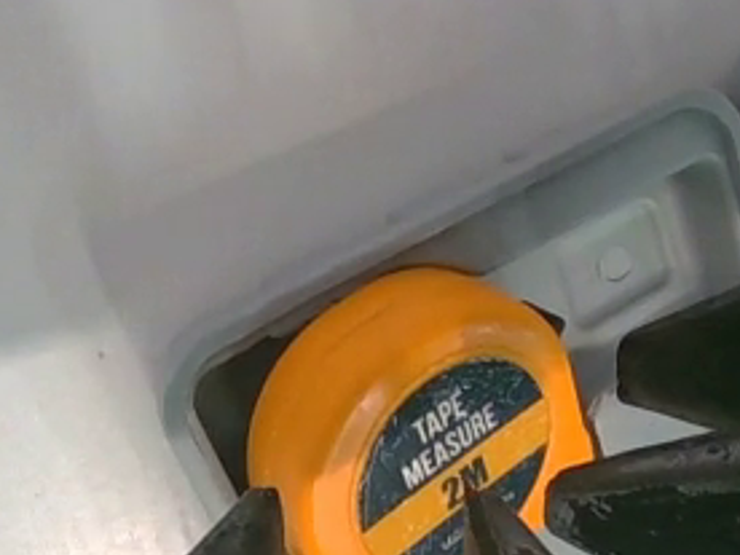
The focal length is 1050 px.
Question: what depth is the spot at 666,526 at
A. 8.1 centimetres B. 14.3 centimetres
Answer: B.

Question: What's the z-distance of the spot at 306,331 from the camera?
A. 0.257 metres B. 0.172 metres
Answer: B.

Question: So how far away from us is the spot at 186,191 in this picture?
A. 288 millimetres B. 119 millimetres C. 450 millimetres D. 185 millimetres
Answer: D.

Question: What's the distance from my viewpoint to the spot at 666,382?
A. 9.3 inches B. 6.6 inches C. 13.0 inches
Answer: B.

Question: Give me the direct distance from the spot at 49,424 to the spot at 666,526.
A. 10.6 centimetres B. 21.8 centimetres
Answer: A.

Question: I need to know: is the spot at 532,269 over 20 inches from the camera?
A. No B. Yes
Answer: A.

